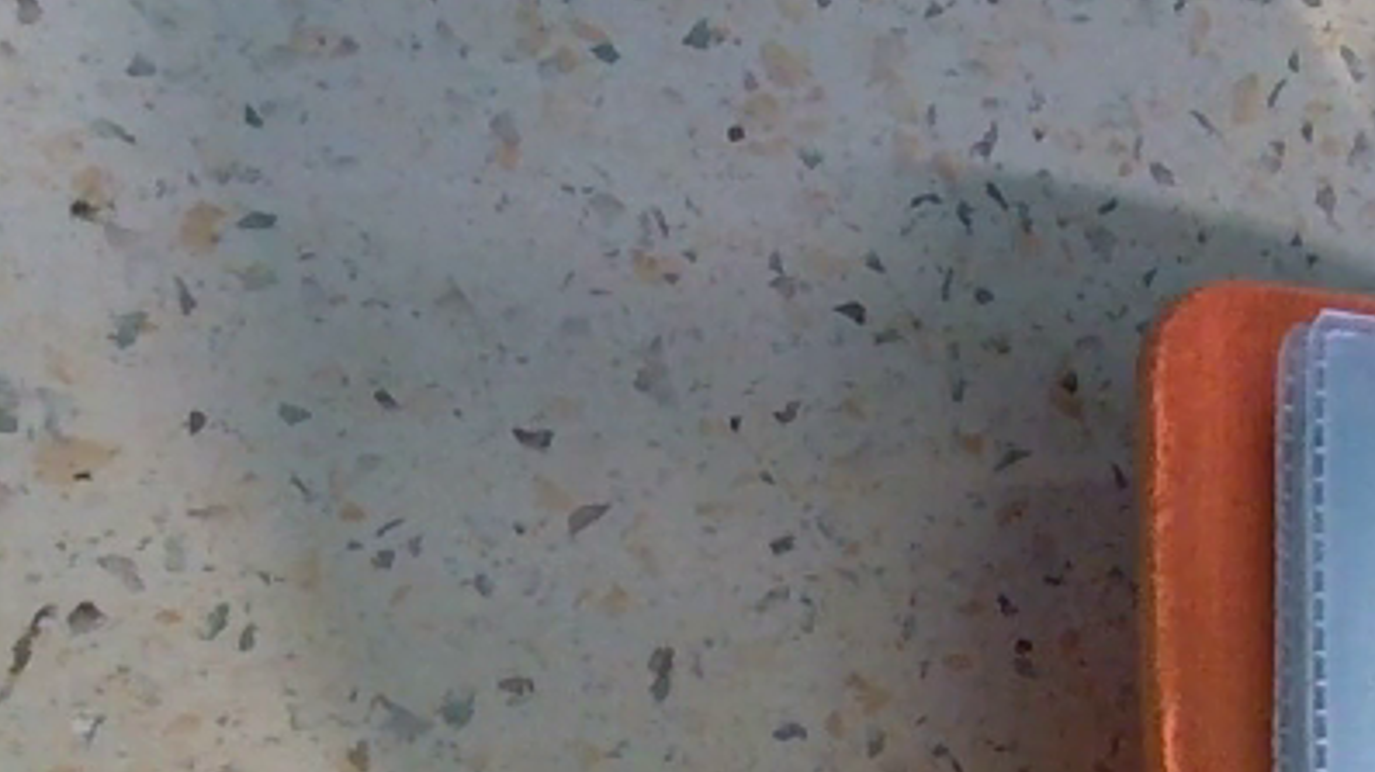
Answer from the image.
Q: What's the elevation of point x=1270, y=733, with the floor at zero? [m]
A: about 0.028 m
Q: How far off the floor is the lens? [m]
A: about 0.105 m
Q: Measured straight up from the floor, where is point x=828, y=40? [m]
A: about 0.000 m
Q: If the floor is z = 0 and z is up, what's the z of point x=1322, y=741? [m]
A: about 0.030 m
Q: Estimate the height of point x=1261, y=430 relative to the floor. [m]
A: about 0.029 m
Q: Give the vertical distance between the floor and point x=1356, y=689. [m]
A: about 0.029 m
